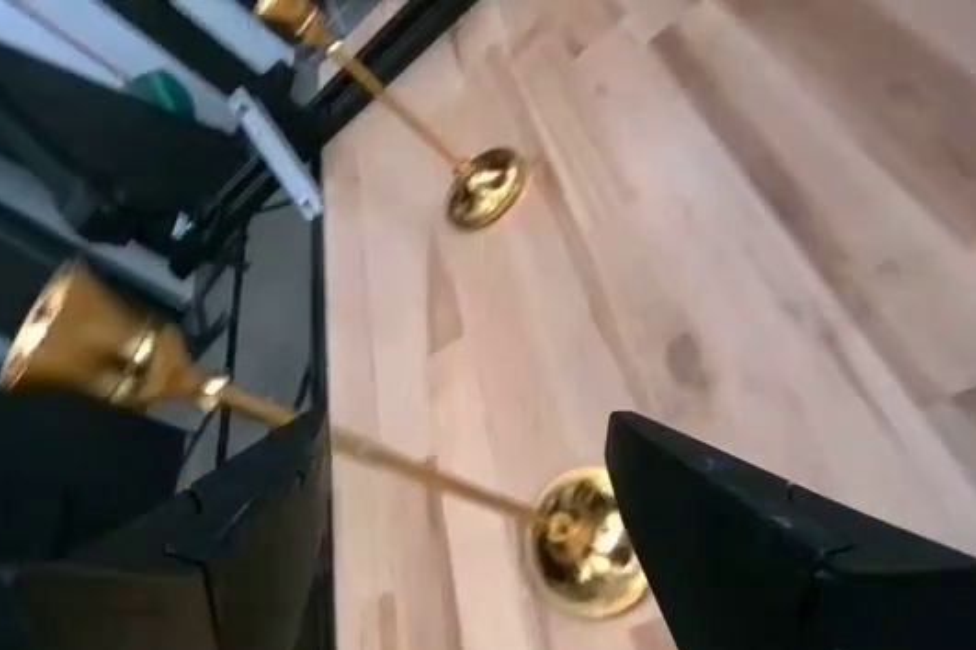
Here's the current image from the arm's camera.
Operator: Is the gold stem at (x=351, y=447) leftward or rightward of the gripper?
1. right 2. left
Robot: 2. left
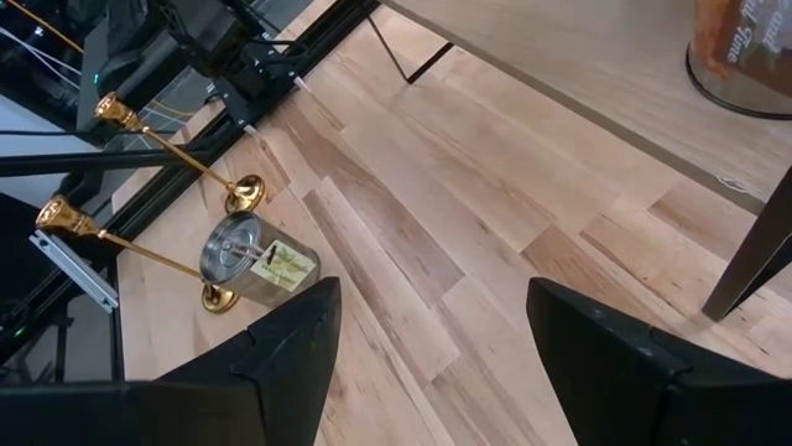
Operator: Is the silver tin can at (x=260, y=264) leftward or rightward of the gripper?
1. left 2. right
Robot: 1. left
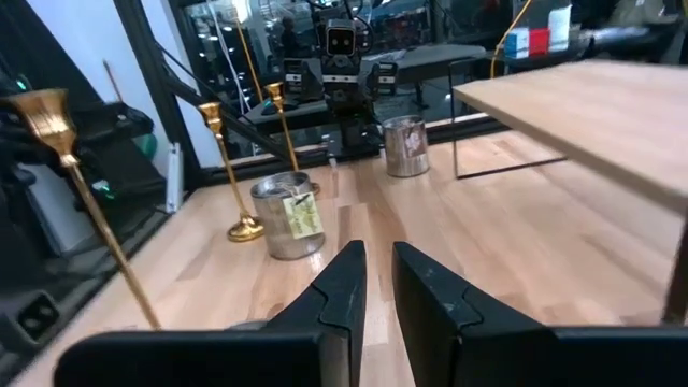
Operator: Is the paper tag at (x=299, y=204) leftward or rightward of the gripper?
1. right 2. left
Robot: 2. left
